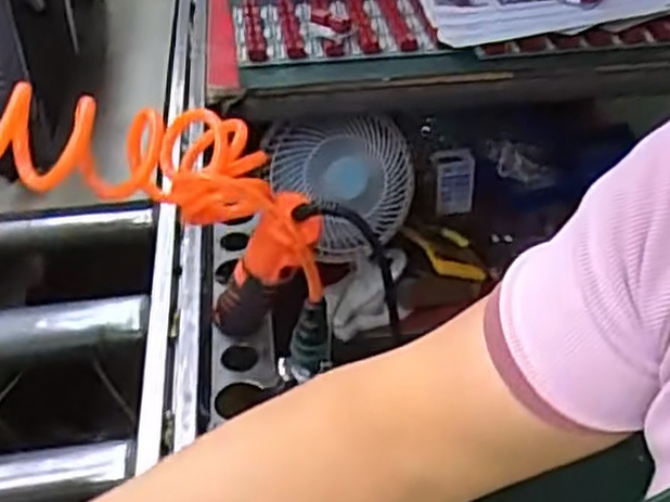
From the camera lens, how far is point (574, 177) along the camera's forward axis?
130.4 cm

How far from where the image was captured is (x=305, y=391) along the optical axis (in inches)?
15.20

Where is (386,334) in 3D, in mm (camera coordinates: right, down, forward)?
(75, 118, 1171)

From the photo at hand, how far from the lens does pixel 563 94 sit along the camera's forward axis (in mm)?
991

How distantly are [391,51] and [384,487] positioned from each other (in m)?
0.68

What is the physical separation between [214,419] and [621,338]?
39.0 cm

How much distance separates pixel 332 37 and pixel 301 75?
0.214ft

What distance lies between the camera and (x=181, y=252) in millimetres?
733

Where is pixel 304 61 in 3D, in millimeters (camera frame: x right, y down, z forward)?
(-36, -222, 933)

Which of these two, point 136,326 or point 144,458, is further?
point 136,326

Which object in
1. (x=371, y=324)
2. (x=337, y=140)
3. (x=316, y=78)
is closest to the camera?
(x=316, y=78)

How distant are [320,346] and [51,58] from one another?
1.767 feet

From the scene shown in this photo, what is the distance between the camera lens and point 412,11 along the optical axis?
1.03 metres

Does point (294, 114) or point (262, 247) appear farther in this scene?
point (294, 114)

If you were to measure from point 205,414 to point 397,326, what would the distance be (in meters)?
0.59

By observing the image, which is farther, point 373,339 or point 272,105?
point 373,339

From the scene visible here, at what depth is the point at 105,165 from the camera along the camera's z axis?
103.3 centimetres

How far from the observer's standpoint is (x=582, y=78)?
0.97m

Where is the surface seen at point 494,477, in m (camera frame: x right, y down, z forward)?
(0.071, 0.099, 0.364)

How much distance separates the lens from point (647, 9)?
3.219 feet

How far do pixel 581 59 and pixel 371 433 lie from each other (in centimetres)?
74.1

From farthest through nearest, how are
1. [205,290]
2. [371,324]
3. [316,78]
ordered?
[371,324]
[316,78]
[205,290]

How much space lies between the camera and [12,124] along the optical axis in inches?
17.94
